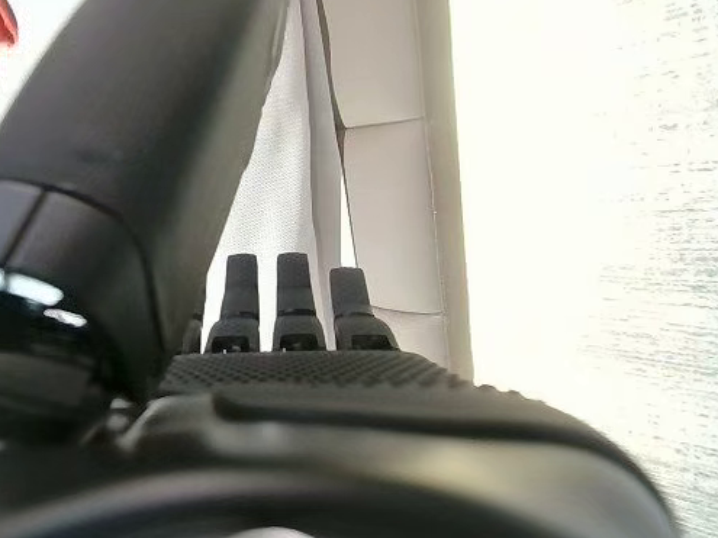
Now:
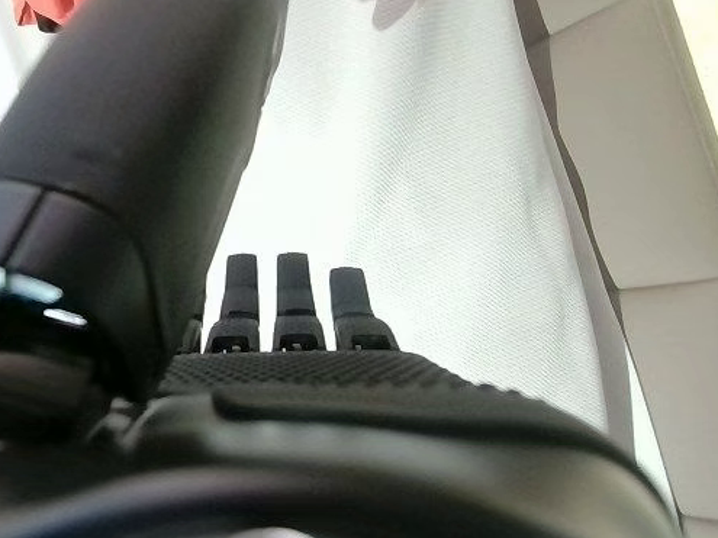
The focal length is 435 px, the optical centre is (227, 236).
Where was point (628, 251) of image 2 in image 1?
[364, 98]
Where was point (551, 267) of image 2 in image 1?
[285, 97]
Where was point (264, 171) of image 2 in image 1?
out of view
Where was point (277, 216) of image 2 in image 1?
[56, 17]
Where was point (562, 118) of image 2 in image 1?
out of view
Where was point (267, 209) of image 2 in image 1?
[47, 8]
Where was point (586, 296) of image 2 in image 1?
[313, 128]
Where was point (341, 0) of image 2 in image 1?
out of view
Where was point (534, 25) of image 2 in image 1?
out of view
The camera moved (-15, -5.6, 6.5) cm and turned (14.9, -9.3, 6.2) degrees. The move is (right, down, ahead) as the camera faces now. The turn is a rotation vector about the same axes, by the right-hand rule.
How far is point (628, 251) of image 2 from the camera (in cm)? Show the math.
In image 1: (364, 98)
Lens distortion: small
With the camera's turn undone = (364, 98) rotated by (-14.9, 9.3, -6.2) degrees = (427, 193)
Shift in x = 427 − 628 = -201 px
Pixels from centre = 427 − 227 = 200 px
Depth = (focal length × move right − pixels from centre × move ahead) ÷ shift = (435 × (-15) − 200 × 6.5) ÷ (-201) = (-6525 − 1300) ÷ (-201) = -7825 ÷ (-201) = 38.9 cm
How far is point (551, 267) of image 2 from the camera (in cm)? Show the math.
In image 1: (285, 97)
Lens distortion: small
With the camera's turn undone = (285, 97) rotated by (-14.9, 9.3, -6.2) degrees = (345, 203)
Shift in x = 345 − 551 = -206 px
Pixels from centre = 345 − 227 = 118 px
Depth = (focal length × move right − pixels from centre × move ahead) ÷ shift = (435 × (-15) − 118 × 6.5) ÷ (-206) = (-6525 − 767) ÷ (-206) = -7292 ÷ (-206) = 35.4 cm
